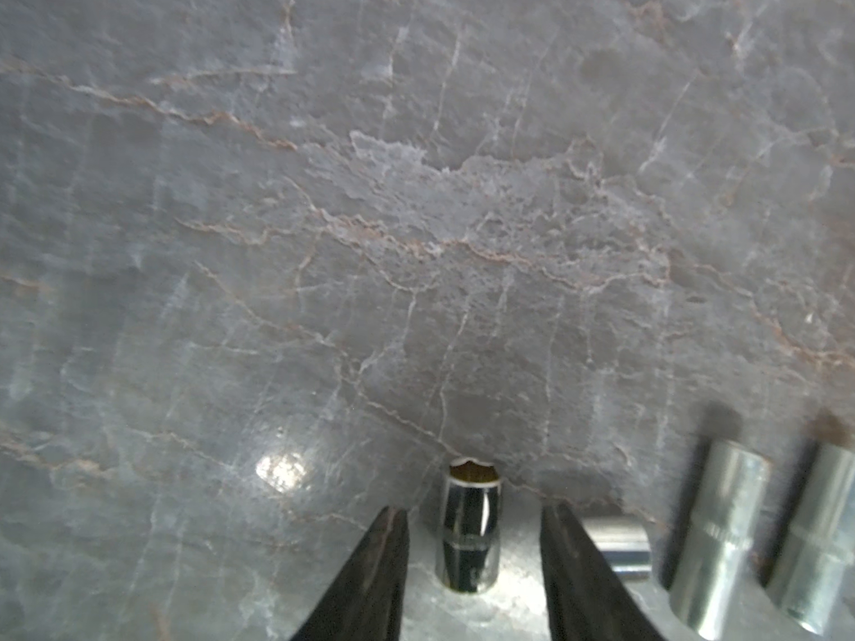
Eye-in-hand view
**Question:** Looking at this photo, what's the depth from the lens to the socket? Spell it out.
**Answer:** Nine centimetres

